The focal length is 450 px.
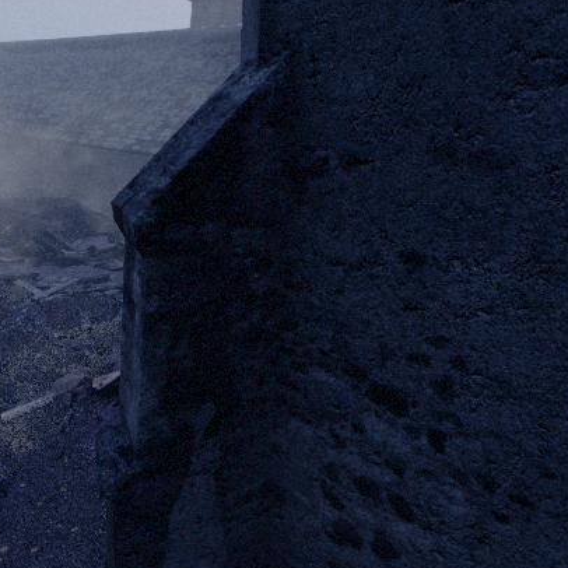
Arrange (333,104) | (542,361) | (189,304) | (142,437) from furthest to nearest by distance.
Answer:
(142,437), (189,304), (333,104), (542,361)

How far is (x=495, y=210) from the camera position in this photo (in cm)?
248

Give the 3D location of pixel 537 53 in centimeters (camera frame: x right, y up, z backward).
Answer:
(127, 115, -216)

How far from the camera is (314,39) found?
8.88ft

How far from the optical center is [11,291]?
10.6 metres

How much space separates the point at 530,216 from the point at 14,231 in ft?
50.7

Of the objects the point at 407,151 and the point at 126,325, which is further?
the point at 126,325

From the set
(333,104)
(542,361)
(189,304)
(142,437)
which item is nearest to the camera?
(542,361)

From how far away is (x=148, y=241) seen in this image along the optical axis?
266 cm

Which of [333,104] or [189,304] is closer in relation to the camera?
[333,104]

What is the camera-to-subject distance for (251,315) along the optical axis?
333cm

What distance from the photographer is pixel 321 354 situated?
3383mm

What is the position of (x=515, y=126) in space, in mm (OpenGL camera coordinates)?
(1209, 832, -2304)

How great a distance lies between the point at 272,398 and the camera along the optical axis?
12.3 ft

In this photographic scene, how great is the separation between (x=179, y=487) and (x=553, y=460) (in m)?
2.49

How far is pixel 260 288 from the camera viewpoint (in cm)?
330

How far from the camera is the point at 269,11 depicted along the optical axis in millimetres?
2807

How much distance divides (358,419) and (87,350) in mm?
6752

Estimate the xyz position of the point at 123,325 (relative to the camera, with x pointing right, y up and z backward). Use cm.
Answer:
(-121, -29, -338)

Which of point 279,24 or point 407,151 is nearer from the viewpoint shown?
point 407,151

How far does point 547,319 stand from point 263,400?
2.10 meters

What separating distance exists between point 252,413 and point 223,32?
76.9ft

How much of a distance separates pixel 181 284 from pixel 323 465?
6.08 feet
